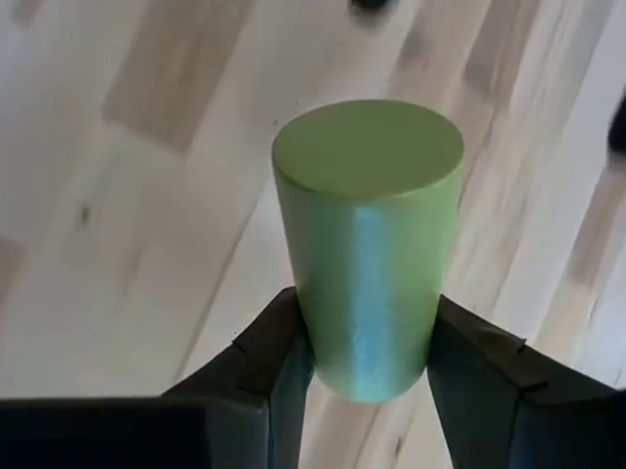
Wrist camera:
**Question:** Along the viewing direction, how far away is the point at <437, 128> in inches?
**Answer:** 2.6

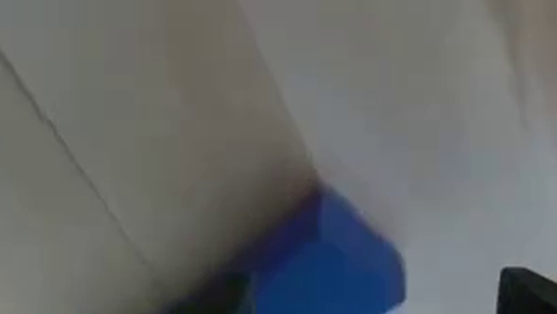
**Question:** Along the viewing direction, how far away is the point at <371, 134> in inches?
**Answer:** 4.6

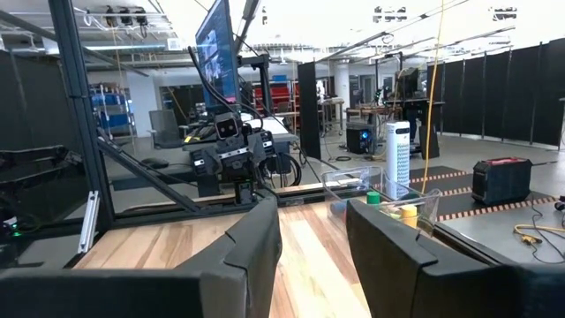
**Question:** Along the viewing direction, how far away is the point at <374, 22> in inches?
**Answer:** 197.2

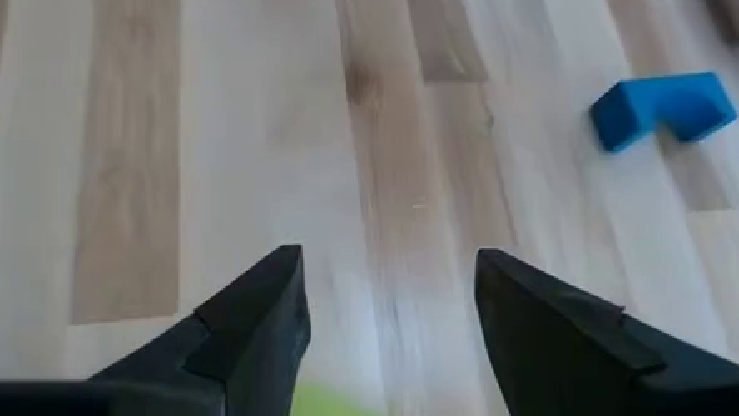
**Question:** Along the viewing direction, how far away is the point at <208, 153> in inches?
**Answer:** 10.3

